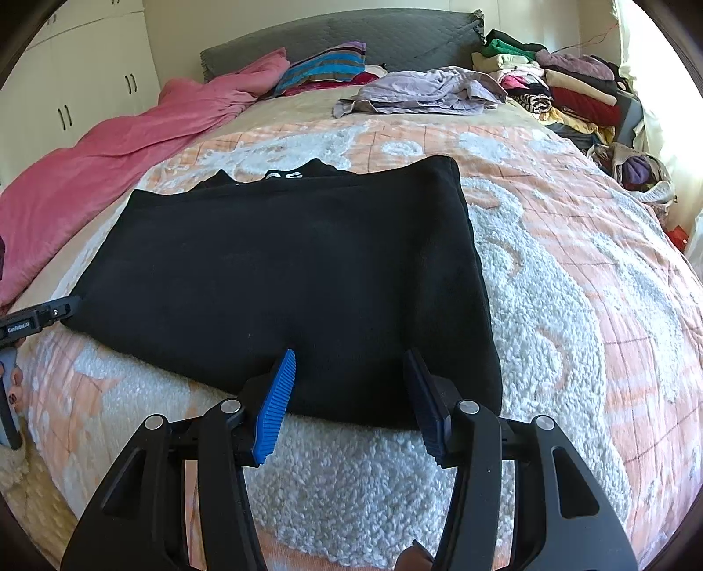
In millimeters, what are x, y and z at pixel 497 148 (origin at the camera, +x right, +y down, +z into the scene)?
(231, -219, 335)

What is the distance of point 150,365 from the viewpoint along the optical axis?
0.138 meters

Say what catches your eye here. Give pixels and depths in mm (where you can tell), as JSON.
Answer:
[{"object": "bed", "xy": [571, 245], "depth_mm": 171}, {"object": "crumpled lilac garment", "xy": [421, 89], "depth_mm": 560}, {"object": "grey padded headboard", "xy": [351, 32]}, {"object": "black garment", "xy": [286, 272], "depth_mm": 157}]

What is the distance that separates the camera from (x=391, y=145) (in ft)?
1.169

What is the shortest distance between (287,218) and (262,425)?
0.161 meters

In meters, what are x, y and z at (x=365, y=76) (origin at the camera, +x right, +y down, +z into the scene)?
(0.095, -1.229, 1.204)

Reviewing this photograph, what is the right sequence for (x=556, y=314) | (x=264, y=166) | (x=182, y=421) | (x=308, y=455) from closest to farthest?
(x=182, y=421) → (x=308, y=455) → (x=556, y=314) → (x=264, y=166)

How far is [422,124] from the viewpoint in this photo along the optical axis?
44.1cm

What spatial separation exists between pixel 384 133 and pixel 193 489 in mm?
488

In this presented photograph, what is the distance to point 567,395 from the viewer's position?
9.4 centimetres

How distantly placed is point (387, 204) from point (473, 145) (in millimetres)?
275

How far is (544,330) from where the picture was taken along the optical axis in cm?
12.2

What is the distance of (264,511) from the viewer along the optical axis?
0.278 feet

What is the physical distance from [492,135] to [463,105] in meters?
0.272

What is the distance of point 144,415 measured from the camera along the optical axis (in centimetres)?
11.3

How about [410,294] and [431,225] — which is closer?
[410,294]

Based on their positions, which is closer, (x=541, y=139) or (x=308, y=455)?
(x=308, y=455)

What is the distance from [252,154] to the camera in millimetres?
411
